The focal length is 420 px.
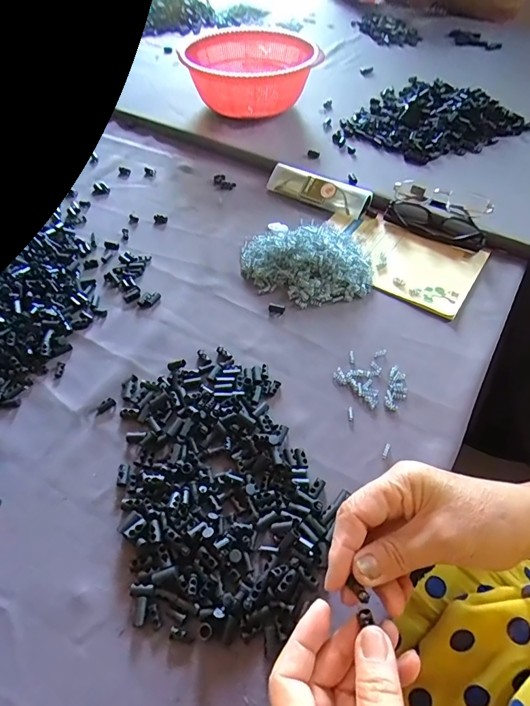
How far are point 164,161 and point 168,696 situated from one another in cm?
70.6

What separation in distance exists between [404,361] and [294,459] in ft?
0.536

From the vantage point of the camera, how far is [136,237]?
1.913 feet

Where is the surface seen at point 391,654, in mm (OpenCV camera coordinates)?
(69, 165, 230)

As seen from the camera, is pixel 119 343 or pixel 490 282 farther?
pixel 490 282

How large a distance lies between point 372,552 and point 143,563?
0.175 m

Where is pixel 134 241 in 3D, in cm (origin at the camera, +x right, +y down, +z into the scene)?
(-18.0, -15.4, 57.9)

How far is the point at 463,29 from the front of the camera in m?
1.096

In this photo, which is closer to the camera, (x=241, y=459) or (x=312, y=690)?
(x=312, y=690)

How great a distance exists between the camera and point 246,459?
371 mm

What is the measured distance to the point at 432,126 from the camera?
69.9 cm

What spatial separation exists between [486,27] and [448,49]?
15.8 cm

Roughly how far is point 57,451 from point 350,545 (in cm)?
27.8

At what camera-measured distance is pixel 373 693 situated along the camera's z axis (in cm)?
21.4

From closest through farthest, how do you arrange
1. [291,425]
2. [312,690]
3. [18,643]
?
[312,690] → [18,643] → [291,425]

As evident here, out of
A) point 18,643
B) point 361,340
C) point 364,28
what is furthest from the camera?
point 364,28

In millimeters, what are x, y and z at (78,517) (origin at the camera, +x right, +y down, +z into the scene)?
(-156, 137, 351)

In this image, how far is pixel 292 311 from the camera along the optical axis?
1.614 feet

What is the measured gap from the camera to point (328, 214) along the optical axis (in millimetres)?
611

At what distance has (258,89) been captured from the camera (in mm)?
737

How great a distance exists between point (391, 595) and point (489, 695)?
0.514ft

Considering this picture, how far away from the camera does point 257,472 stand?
36.7 cm

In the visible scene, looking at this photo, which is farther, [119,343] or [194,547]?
[119,343]
